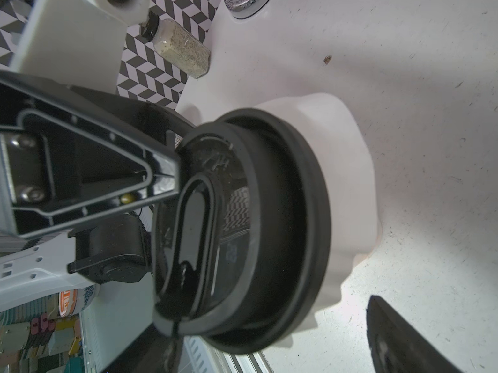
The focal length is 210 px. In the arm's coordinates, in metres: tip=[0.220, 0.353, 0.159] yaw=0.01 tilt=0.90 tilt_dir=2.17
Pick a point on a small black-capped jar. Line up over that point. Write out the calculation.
Small black-capped jar: pixel (180, 53)
Where the gripper would land: (261, 311)
Error right in the image ≈ -0.233 m
Error up in the image ≈ 0.329 m
Image right, in the arm's axes = (cos(yaw), sin(yaw)) = (cos(0.01), sin(0.01)) = (1.000, 0.010)
Image up, in the arm's axes = (-sin(yaw), cos(yaw)) = (-0.010, 1.000)
Move = error right × image right + error up × image up = -0.233 × (1.000, 0.010) + 0.329 × (-0.010, 1.000) = (-0.236, 0.327) m
Target = tip + move = (0.220, 0.353) + (-0.236, 0.327) = (-0.016, 0.680) m
Length of the move = √((-0.236)² + 0.327²) = 0.403 m
Lined up to begin with (within 0.02 m)? 0.403 ≥ 0.02, so no
